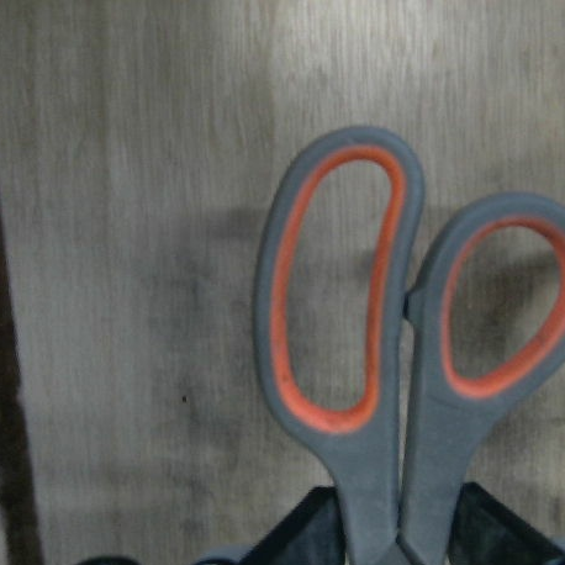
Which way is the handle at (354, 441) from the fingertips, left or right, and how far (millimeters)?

For the handle at (354, 441): 11 mm to the left.

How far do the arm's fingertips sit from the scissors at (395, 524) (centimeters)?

That's about 1.9 cm.

